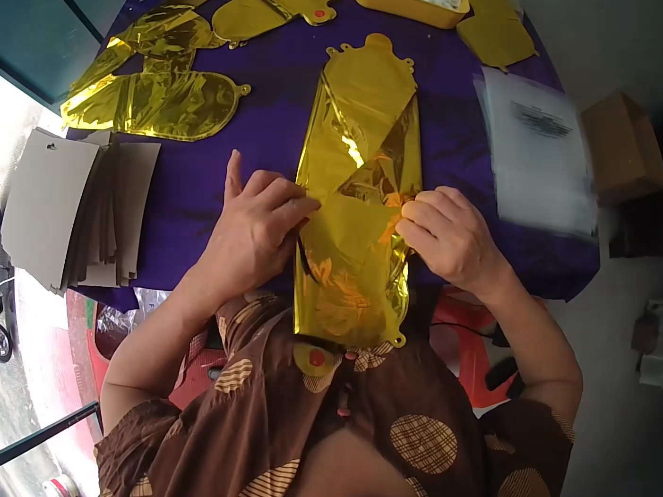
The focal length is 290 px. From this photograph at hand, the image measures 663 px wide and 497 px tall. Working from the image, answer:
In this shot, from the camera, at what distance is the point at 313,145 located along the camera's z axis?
323 millimetres

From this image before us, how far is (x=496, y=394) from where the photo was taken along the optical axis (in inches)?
23.89

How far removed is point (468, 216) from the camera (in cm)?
26.3

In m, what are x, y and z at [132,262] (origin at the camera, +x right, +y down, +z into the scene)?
(-0.242, 0.018, 0.293)

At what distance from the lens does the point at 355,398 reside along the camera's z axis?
219 mm

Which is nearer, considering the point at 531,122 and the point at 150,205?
the point at 150,205

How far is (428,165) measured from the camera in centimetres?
33.0

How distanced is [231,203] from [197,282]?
83mm

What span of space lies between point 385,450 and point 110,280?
34.2cm

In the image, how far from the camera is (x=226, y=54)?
331mm

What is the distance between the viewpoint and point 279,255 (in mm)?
270

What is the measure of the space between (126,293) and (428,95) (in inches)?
26.99

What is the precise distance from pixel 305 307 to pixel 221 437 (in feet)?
0.445

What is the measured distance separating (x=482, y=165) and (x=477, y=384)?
61.6 cm

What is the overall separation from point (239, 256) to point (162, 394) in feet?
0.739

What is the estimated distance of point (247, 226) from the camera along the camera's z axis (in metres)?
0.242

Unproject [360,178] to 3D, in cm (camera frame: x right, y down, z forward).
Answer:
(3.2, -7.6, 30.8)

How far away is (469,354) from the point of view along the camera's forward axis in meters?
0.701

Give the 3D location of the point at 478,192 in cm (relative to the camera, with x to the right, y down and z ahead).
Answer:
(18.7, -7.0, 33.0)
